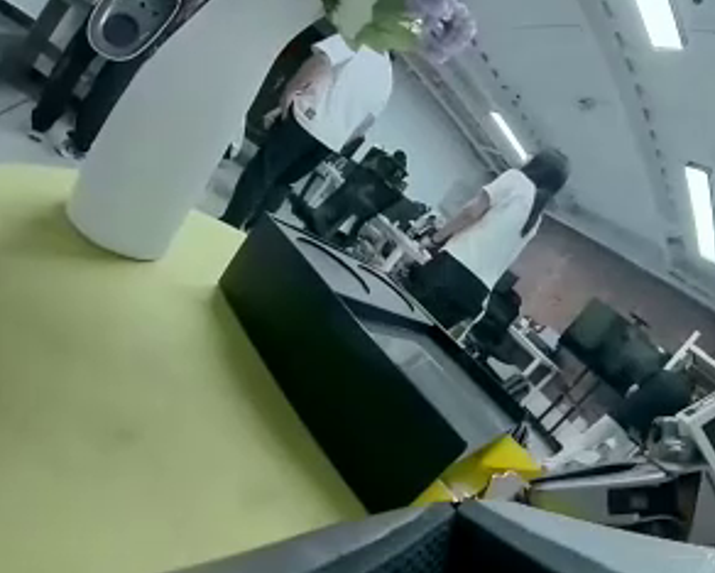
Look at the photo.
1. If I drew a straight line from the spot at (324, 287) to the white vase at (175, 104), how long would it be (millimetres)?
167 mm
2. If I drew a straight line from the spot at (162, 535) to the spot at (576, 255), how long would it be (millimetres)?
5233 mm
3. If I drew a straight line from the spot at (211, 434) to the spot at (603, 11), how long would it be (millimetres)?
3305 mm
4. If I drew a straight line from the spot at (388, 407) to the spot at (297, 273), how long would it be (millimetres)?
119 mm
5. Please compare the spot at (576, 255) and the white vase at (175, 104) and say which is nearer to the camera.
the white vase at (175, 104)
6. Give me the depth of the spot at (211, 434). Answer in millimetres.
194 mm
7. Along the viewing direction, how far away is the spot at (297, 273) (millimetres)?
274 mm
